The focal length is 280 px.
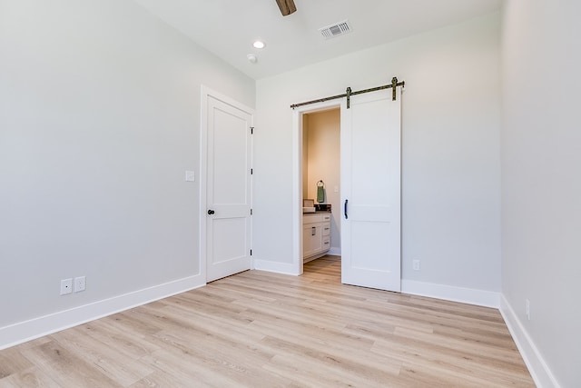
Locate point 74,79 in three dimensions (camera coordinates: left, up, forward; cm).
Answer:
(178, 95, 229)

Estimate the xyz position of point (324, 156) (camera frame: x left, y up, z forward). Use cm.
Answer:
(-72, 79, 584)

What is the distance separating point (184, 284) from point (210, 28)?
2.89 m

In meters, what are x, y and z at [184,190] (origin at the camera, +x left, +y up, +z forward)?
(1.22, 0.04, 3.19)

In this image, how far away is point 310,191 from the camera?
19.7ft

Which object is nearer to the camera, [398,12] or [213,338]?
[213,338]

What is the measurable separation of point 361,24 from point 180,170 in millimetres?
2548

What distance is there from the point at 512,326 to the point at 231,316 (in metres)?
2.27

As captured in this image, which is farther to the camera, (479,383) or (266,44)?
(266,44)

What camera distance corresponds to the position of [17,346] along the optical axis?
1.91m

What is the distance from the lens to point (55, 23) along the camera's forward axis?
2.18 m

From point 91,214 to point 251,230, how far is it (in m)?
2.19

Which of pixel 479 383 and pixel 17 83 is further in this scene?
pixel 17 83

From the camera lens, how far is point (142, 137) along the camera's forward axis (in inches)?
109

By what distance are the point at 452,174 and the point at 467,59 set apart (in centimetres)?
120

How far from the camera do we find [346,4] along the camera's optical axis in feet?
8.73

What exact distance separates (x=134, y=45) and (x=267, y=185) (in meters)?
2.29

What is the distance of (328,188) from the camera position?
579 centimetres

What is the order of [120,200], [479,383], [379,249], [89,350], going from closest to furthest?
[479,383] < [89,350] < [120,200] < [379,249]

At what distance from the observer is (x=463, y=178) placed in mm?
2846

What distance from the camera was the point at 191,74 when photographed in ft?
10.8

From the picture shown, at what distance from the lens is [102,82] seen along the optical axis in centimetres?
246

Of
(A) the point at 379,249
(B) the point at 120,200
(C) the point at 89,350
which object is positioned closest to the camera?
(C) the point at 89,350
